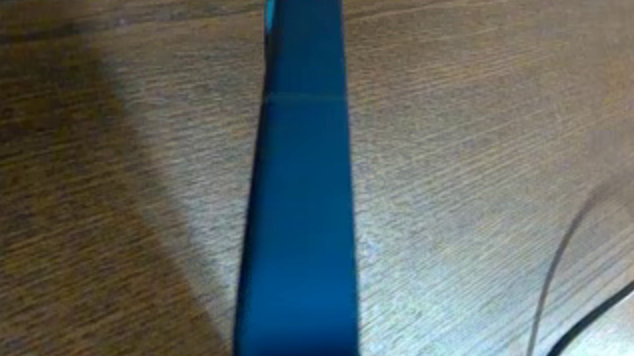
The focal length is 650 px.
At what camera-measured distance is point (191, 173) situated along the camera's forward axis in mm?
146

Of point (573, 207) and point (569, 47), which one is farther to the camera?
point (573, 207)

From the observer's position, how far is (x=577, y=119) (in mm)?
285

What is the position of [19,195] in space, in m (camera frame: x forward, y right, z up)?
(0.120, -0.055, -0.003)

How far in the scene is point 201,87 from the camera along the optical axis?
0.473ft

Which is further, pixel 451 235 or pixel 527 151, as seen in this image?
pixel 527 151

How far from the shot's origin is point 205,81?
0.476 ft

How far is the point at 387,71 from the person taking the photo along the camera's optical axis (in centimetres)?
18.8

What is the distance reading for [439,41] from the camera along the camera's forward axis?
0.204m

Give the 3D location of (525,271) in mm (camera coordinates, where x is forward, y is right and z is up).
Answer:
(273, 87, -39)

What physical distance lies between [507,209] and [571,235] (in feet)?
0.218

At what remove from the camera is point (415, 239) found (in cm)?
21.3

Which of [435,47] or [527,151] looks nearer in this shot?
[435,47]

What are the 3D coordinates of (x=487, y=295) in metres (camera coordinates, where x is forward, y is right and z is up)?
(0.254, 0.066, -0.046)

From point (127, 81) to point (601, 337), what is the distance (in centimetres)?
31.2

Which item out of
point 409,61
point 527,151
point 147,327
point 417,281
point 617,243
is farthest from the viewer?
point 617,243

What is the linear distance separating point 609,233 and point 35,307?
294 mm

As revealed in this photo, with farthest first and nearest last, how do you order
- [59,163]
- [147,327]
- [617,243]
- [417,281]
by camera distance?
[617,243]
[417,281]
[147,327]
[59,163]

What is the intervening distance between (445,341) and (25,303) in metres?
0.156

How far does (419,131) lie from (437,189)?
0.024m

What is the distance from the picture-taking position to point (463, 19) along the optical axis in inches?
8.29

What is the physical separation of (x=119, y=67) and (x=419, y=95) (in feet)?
0.330

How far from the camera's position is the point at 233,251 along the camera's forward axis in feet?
0.521
